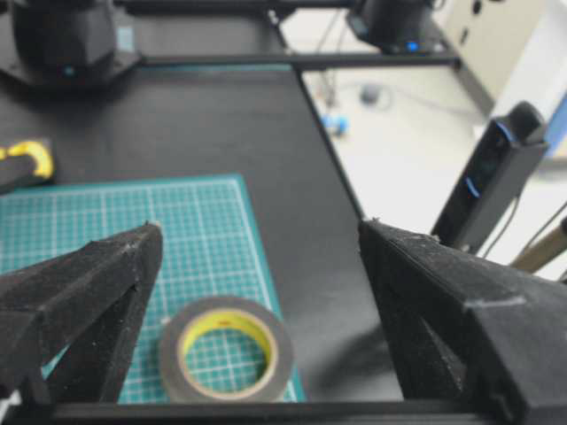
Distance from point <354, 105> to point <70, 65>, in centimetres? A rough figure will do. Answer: Close to 145 centimetres.
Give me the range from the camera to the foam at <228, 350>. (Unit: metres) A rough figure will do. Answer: Its depth is about 0.52 metres.
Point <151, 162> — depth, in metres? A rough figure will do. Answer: Looks like 0.66 metres.
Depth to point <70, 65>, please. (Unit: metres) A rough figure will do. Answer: It's roughly 0.71 metres from the lens.
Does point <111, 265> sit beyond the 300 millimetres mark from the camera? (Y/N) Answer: N.
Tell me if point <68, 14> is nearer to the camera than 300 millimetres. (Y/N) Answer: N.
